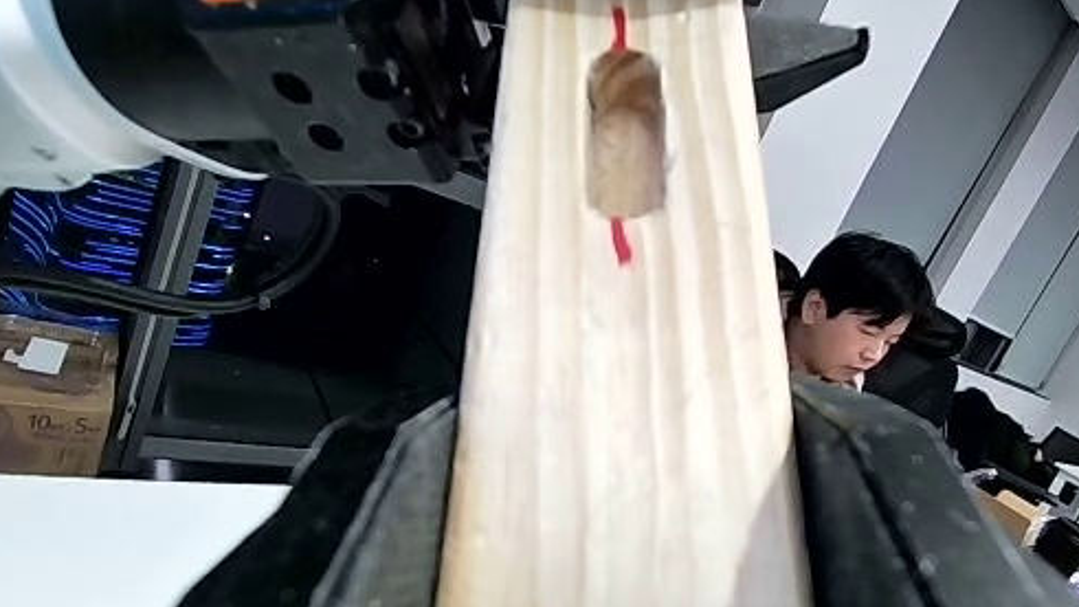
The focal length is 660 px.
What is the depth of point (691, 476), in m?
0.08
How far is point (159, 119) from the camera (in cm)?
13.2
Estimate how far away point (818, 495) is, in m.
0.07
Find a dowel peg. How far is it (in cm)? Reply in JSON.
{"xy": [623, 135], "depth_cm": 9.7}
